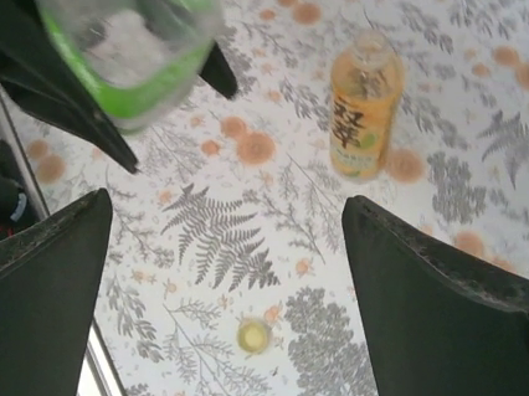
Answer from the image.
<question>If this photo were rotated a full 360 degrees, would the yellow label at (363,111) end up to the left or right of the pale yellow cap at (252,335)?</question>
<answer>Right</answer>
<question>Which way would you flick the pale yellow cap at (252,335), left or right from the camera's view, to widen its gap to the yellow label at (363,111)?</question>
<answer>Left</answer>
